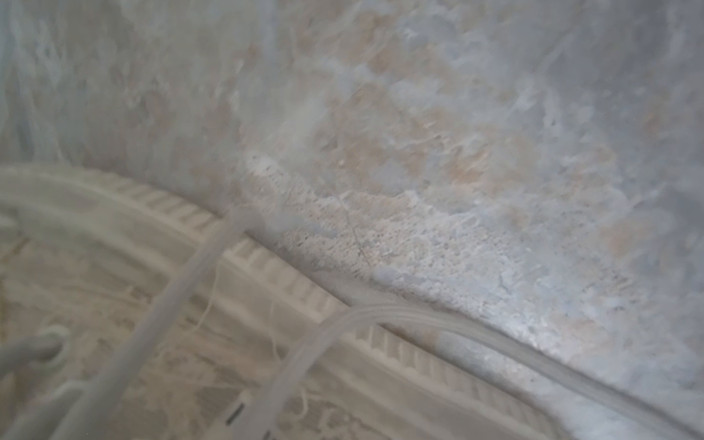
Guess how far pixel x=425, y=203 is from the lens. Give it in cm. Pixel x=425, y=203 sits about 10.6 centimeters away.
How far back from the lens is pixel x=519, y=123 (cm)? Its depth is about 10.5 centimeters.
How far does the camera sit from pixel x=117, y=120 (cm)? Its depth is about 10.5 centimeters.
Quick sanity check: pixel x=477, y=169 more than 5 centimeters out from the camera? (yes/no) yes
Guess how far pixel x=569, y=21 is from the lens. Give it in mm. Depth: 103 millimeters.
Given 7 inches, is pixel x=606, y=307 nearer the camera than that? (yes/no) yes
